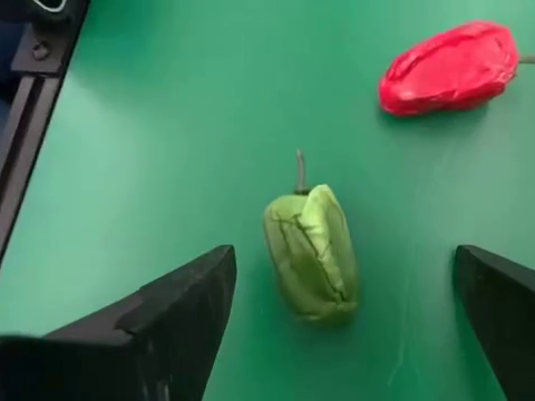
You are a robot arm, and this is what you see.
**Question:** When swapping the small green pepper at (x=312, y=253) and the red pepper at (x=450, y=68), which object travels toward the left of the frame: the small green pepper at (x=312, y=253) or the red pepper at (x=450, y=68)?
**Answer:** The red pepper.

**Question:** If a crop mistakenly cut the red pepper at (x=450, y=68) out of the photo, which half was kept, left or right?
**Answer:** Left.

